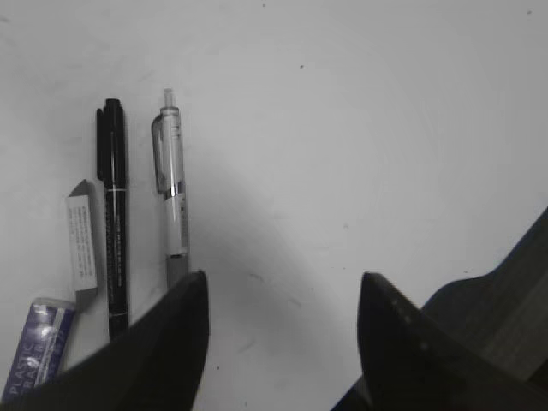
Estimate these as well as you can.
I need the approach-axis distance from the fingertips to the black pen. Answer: 97 mm
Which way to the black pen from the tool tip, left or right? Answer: left
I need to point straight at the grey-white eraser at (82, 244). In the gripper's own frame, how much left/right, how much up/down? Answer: left 97 mm; down 28 mm
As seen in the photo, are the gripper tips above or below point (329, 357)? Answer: above
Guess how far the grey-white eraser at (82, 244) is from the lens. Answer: 209 mm
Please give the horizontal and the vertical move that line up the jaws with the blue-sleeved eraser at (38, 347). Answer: left 113 mm; down 68 mm
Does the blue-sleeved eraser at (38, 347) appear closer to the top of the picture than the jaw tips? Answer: no
